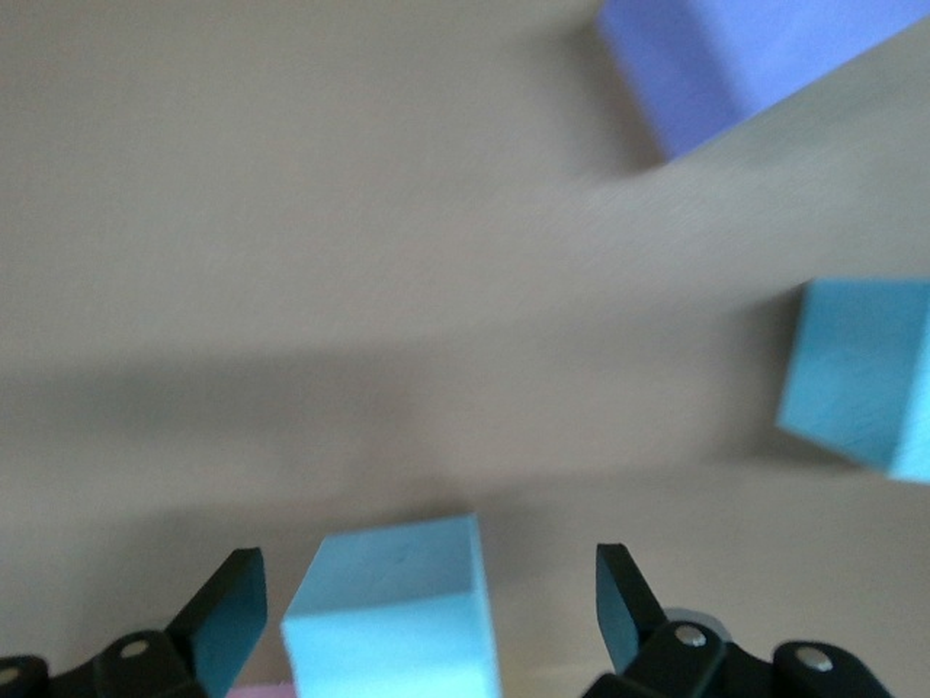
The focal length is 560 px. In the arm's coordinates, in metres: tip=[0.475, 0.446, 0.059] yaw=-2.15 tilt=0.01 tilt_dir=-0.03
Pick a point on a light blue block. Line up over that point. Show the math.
Light blue block: at (393, 611)
Going straight down, the gripper lands at: (440, 485)
Offset right in the image ≈ -0.011 m
Offset up in the image ≈ -0.013 m
Image right, in the arm's axes = (cos(yaw), sin(yaw)) = (cos(-2.15), sin(-2.15)) = (-0.547, -0.837)
Image up, in the arm's axes = (-sin(yaw), cos(yaw)) = (0.837, -0.547)
Move = offset right × image right + offset up × image up = -0.011 × (-0.547, -0.837) + (-0.013) × (0.837, -0.547) = (-0.005, 0.016) m
New position = tip + move = (0.475, 0.446) + (-0.005, 0.016) = (0.470, 0.462) m
Length of the move = √((-0.005)² + 0.016²) = 0.017 m
Lined up to begin with (within 0.02 m)? 0.017 < 0.02, so yes
